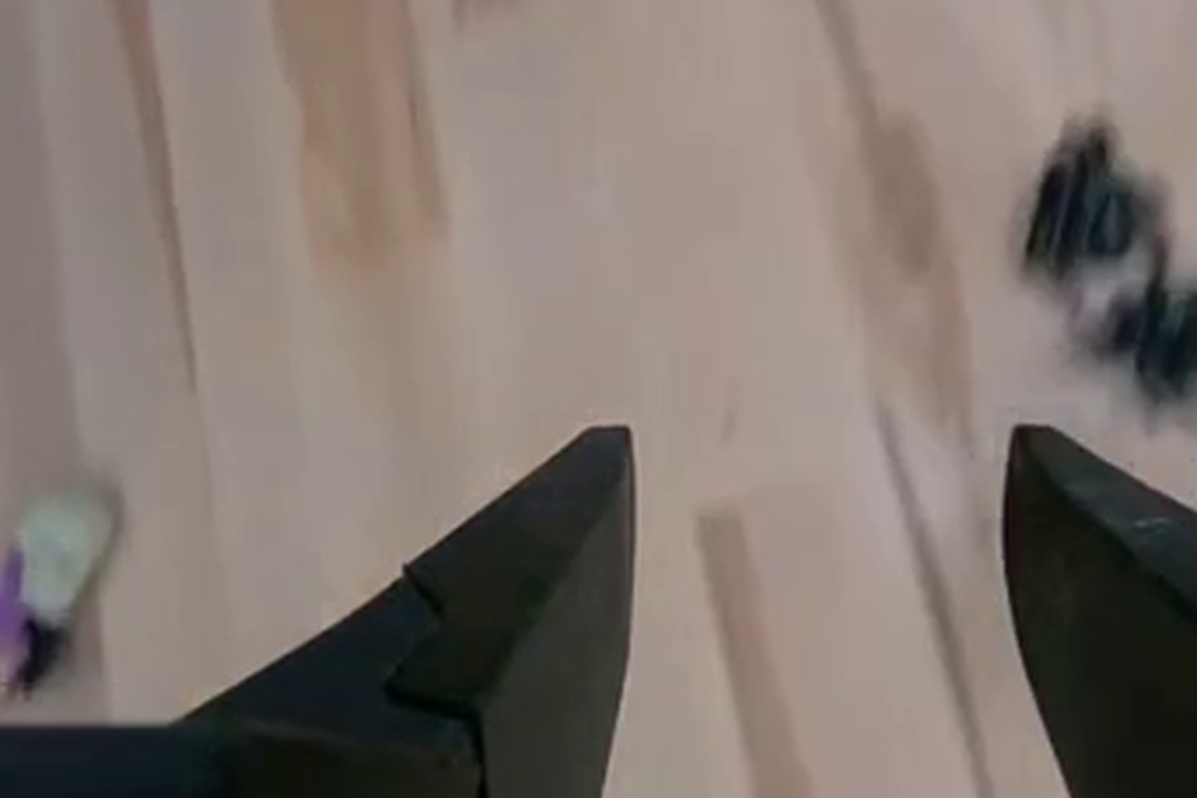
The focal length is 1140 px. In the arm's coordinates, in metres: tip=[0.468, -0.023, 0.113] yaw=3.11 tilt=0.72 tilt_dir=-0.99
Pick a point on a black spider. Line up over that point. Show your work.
Black spider: at (1097, 215)
Where the gripper would land: (1060, 515)
Error right in the image ≈ 0.010 m
Error up in the image ≈ 0.052 m
Image right, in the arm's axes = (cos(yaw), sin(yaw)) = (cos(3.11), sin(3.11)) = (-1.000, 0.032)
Image up, in the arm's axes = (-sin(yaw), cos(yaw)) = (-0.032, -1.000)
Move = error right * image right + error up * image up = 0.010 * (-1.000, 0.032) + 0.052 * (-0.032, -1.000) = (-0.012, -0.052) m
Target = tip + move = (0.468, -0.023) + (-0.012, -0.052) = (0.456, -0.075) m
Distance to move = sqrt((-0.012)^2 + (-0.052)^2) = 0.053 m
Already lined up (within 0.02 m)? 0.053 >= 0.02, so no
